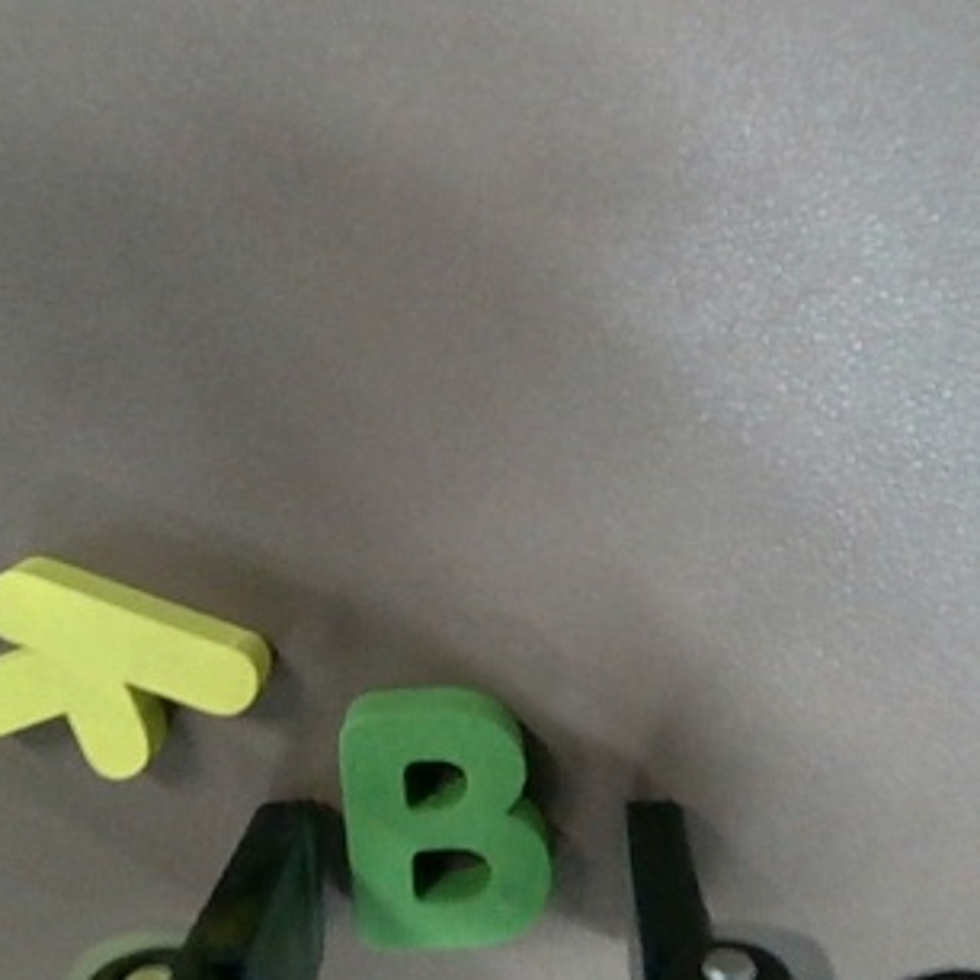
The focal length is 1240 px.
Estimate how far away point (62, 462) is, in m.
0.149
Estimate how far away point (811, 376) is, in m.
0.148
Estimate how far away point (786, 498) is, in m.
0.150
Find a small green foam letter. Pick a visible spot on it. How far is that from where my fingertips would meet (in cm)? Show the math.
Where the fingertips would meet: at (469, 866), depth ≈ 16.4 cm
Small green foam letter: at (449, 850), depth ≈ 15.6 cm
Forward = object depth − fingertip depth = 15.6 − 16.4 = -0.8 cm
Right of the fingertips ≈ -0.2 cm
Down from the fingertips ≈ -0.5 cm
Straight-line distance = √(forward² + right² + down²) = √((-0.8)² + (-0.2)² + (-0.5)²) = 1.0 cm
